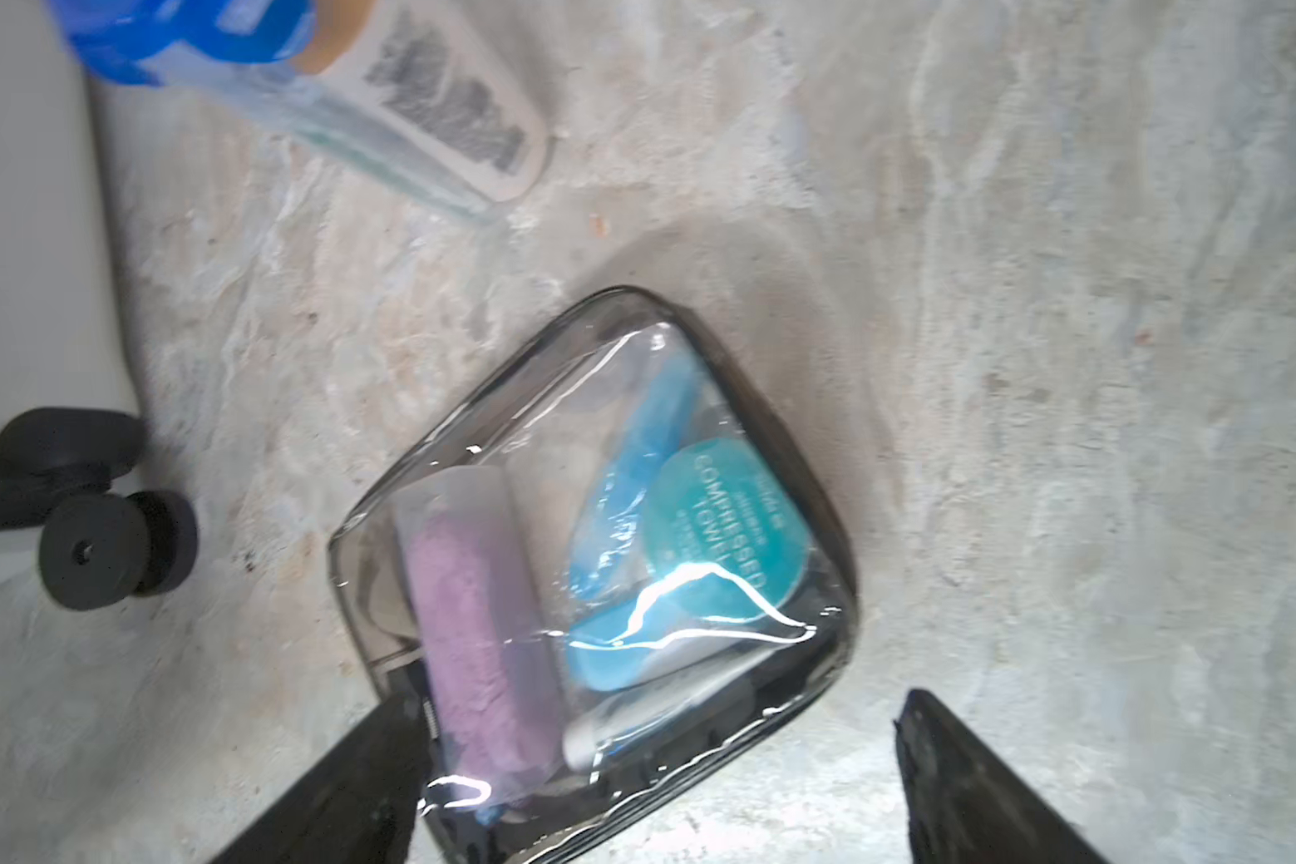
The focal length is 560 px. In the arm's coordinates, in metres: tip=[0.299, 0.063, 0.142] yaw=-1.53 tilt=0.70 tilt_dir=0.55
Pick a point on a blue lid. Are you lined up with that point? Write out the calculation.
Blue lid: at (267, 12)
Going straight down, the gripper lands at: (757, 596)
Gap right in the picture ≈ -0.101 m
Gap up in the picture ≈ 0.149 m
Picture right, in the arm's axes = (cos(yaw), sin(yaw)) = (cos(-1.53), sin(-1.53)) = (0.041, -0.999)
Picture up, in the arm's axes = (-sin(yaw), cos(yaw)) = (0.999, 0.041)
Move = gap right × picture right + gap up × picture up = -0.101 × (0.041, -0.999) + 0.149 × (0.999, 0.041) = (0.145, 0.107) m
Target = tip + move = (0.299, 0.063) + (0.145, 0.107) = (0.444, 0.170) m
Length of the move = √(0.145² + 0.107²) = 0.180 m
Lined up (within 0.02 m)? 0.180 ≥ 0.02, so no
